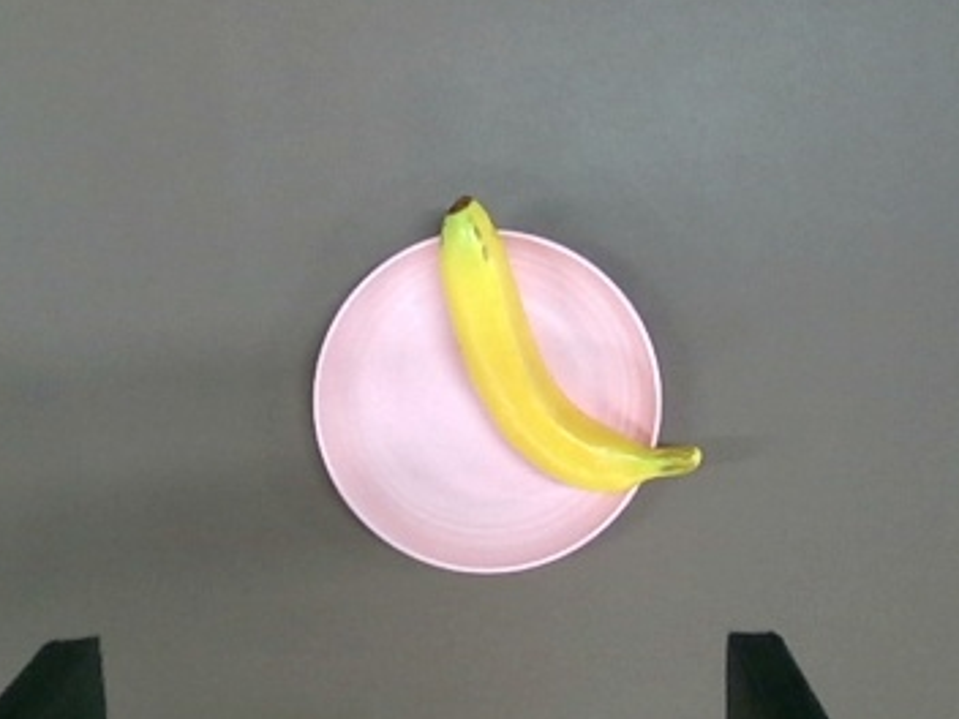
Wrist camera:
side offset the banana near (529, 377) (m): 0.039 right
the banana near (529, 377) distance from viewpoint (m): 0.584
